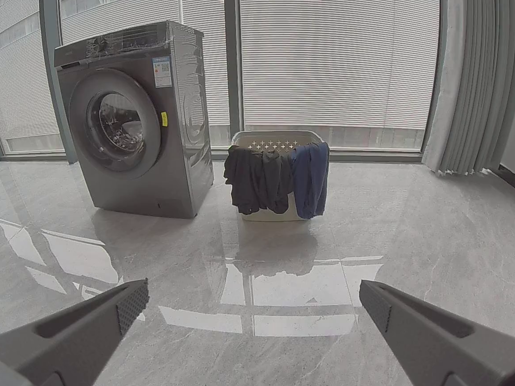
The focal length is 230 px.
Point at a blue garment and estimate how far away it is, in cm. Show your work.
Position in the image: (310, 160)
Edge pixels: (292, 180), (326, 180)
Apparent span = 326 - 292 = 34 px
True span ≈ 12.9 cm
Depth = focal length * true span / apparent span = 230 * 12.9 / 34 = 87.3 cm
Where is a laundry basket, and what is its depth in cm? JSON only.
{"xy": [284, 142], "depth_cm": 110.0}
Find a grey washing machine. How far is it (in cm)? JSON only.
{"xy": [133, 87], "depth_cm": 75.8}
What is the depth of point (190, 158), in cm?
96.5
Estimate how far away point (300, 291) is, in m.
0.679
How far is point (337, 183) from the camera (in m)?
1.306
